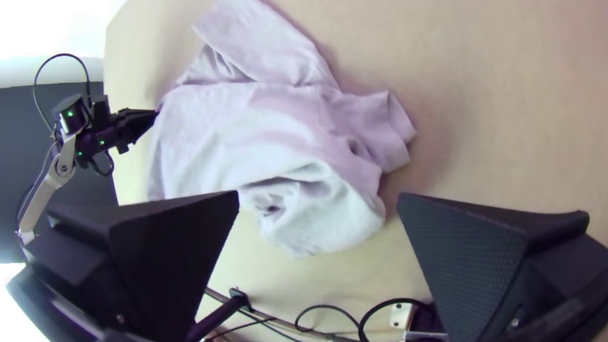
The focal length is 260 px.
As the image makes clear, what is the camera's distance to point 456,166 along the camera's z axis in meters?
0.225

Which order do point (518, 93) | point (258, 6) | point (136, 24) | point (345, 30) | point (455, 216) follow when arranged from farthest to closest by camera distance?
point (136, 24)
point (258, 6)
point (345, 30)
point (518, 93)
point (455, 216)

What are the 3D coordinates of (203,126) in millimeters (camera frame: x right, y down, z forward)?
(-148, -62, 353)

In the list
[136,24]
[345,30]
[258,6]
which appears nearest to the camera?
[345,30]

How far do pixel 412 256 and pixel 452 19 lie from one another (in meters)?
0.263

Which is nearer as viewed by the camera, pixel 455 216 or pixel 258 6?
pixel 455 216

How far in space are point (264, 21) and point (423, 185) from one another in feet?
0.912

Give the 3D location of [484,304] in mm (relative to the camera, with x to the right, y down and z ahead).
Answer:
(47, 39, 49)

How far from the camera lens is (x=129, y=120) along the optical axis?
15.55 inches

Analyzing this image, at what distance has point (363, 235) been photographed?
26.9 cm

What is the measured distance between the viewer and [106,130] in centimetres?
37.4

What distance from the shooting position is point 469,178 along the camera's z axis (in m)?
0.221

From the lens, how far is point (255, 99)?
0.969ft

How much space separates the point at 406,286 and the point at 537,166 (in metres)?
0.208

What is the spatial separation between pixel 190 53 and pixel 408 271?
465 mm

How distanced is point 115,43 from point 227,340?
0.919 meters

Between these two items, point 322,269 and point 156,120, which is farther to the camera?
point 156,120

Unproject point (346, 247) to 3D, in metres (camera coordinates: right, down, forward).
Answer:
(0.052, 0.098, 0.310)

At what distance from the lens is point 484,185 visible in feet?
0.700

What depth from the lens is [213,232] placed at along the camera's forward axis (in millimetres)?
88

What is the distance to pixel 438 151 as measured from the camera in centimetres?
23.1

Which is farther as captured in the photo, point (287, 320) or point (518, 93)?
point (287, 320)

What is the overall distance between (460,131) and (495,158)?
0.156 feet
